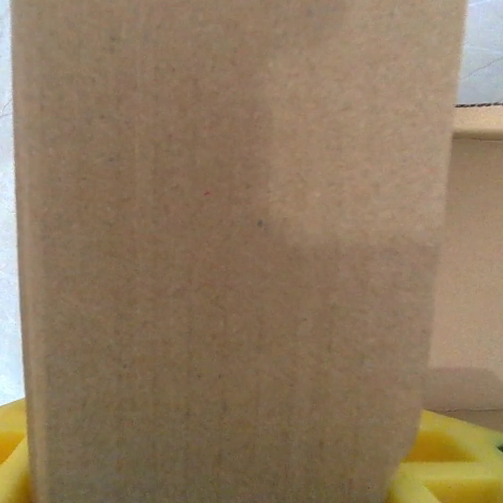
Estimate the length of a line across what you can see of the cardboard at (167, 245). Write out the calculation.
Actual size ≈ 4.9 cm
Edge pixels: (19, 245), (437, 245)
Size in the image = 437 − 19 = 418 px
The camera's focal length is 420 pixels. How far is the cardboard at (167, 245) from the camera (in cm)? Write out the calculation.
Depth = focal length × actual size ÷ size in the image = 420 × 4.9 ÷ 418 = 4.9 cm
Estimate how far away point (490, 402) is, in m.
0.222
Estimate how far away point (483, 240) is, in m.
0.208
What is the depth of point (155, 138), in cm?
4.7
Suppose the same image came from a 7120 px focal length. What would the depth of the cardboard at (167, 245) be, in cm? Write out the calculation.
Depth = focal length × actual size ÷ size in the image = 7120 × 4.9 ÷ 418 = 83.5 cm
